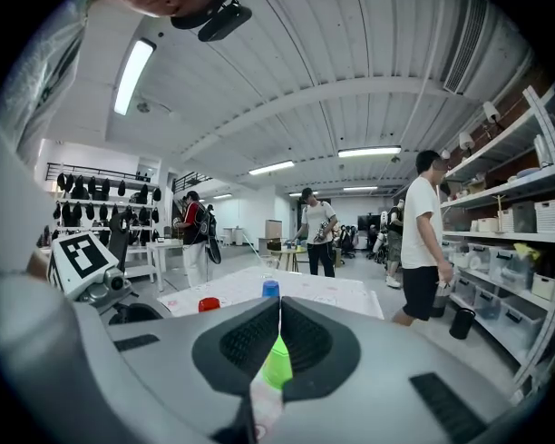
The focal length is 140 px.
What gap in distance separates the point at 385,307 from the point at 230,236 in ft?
16.970

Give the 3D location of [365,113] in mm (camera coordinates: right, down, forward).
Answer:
(1407, -1783, 1681)

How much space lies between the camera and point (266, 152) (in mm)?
3181

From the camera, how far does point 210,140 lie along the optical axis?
234.5cm

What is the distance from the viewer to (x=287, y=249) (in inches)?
78.49

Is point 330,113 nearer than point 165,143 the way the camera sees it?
Yes

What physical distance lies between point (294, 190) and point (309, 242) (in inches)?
154.88

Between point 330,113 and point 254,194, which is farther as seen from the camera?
point 254,194

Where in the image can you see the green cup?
(277,365)

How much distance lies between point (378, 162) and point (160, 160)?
5.575 meters

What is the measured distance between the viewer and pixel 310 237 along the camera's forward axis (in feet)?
6.328

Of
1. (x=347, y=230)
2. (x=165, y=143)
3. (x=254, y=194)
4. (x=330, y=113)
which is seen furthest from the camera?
(x=254, y=194)

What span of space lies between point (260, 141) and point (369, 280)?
3.714m

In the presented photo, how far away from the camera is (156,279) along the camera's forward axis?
205.9 centimetres

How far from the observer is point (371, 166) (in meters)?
3.430

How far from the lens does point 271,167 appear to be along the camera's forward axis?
3.098 meters

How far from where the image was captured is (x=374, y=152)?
2.152 m

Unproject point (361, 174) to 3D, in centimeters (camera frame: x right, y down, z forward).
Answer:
(282.8, -162.7, 409.8)
